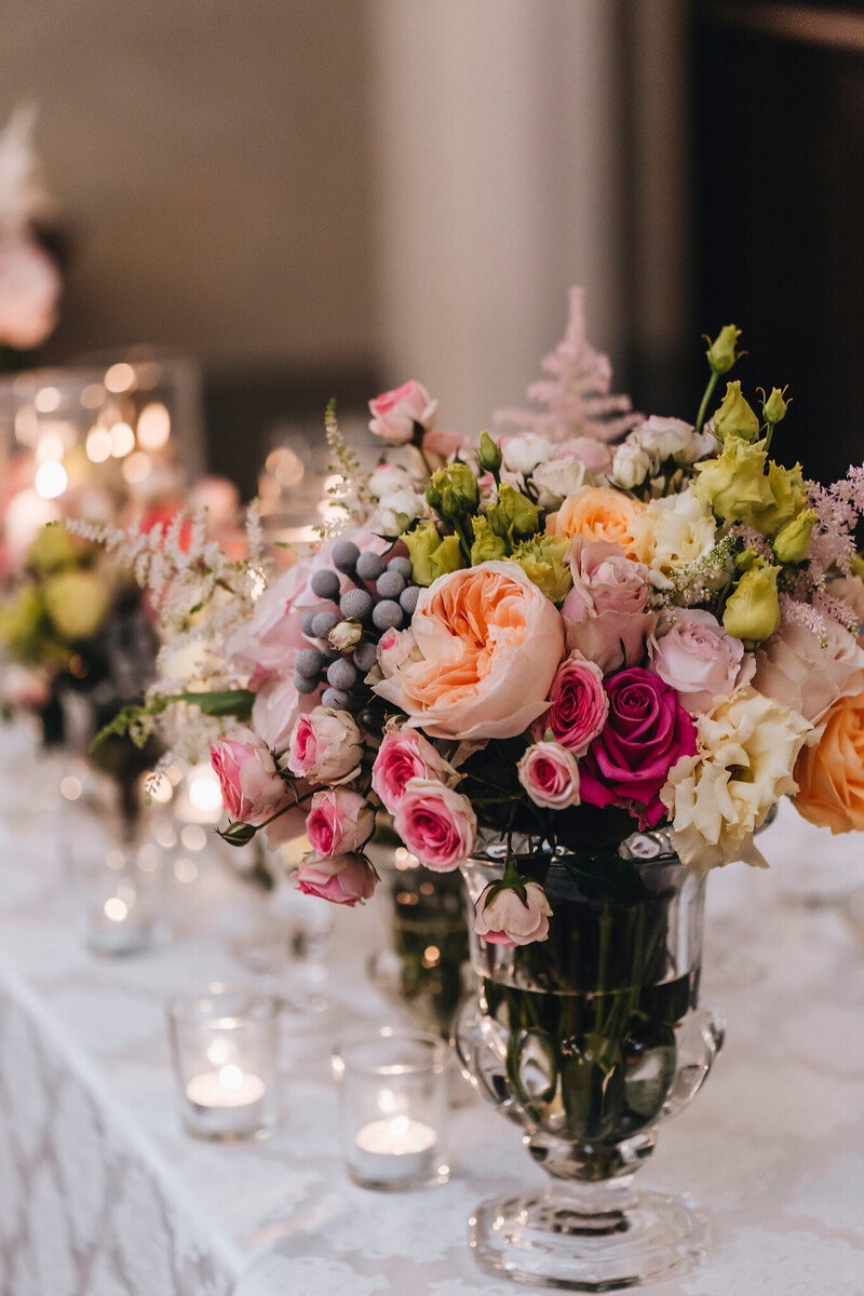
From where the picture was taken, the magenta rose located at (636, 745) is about 82.3 centimetres away.
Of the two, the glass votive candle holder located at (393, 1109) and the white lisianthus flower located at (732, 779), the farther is the glass votive candle holder.
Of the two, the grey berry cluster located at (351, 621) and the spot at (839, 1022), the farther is the spot at (839, 1022).
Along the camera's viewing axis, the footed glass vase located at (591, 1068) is 90.3 centimetres out.
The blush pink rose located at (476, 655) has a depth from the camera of 82.4 centimetres.
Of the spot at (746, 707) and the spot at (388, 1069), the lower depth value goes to the spot at (746, 707).
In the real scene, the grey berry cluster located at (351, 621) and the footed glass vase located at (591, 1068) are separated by 22.1 centimetres, point to point.
